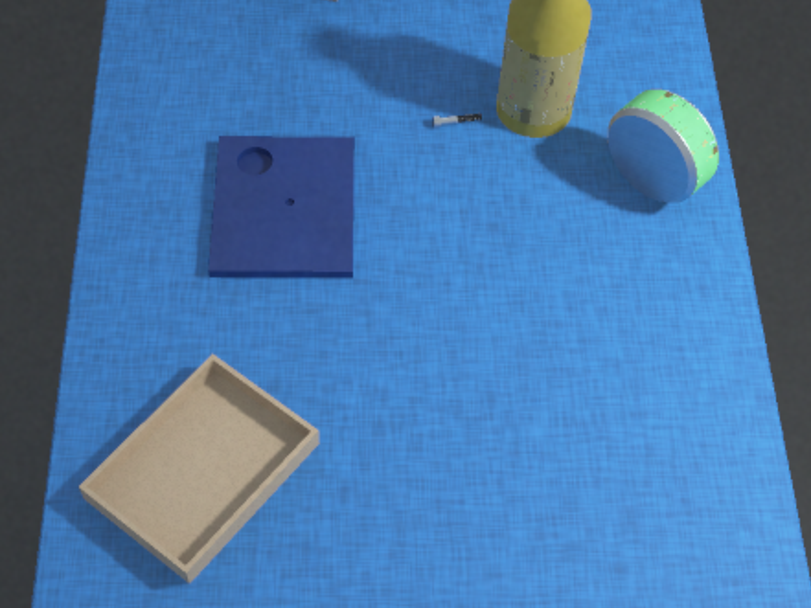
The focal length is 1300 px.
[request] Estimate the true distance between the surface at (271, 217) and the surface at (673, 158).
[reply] roughly 12 inches
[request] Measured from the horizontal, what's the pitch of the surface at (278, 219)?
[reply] roughly 0°
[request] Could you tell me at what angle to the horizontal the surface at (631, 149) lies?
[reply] roughly 90°
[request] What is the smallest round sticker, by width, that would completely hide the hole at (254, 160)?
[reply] roughly 1 inch
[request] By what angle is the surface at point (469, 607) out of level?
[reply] roughly 0°
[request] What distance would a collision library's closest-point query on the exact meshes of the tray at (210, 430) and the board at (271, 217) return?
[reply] roughly 3 inches
